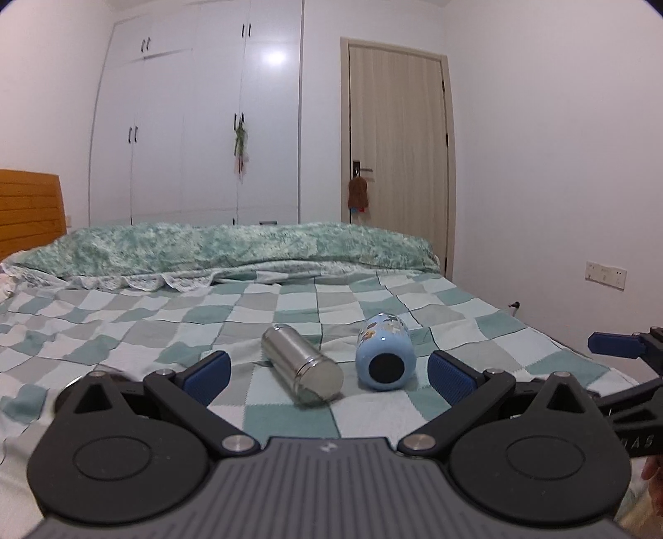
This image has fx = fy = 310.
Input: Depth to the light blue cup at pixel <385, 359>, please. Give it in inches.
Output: 14.8 in
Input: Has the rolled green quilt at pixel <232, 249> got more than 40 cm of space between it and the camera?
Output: Yes
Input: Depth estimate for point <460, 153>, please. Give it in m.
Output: 2.167 m
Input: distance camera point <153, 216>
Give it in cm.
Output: 199.2 cm
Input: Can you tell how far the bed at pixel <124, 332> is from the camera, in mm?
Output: 523 mm
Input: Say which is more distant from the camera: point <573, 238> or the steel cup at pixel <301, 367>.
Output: Point <573, 238>
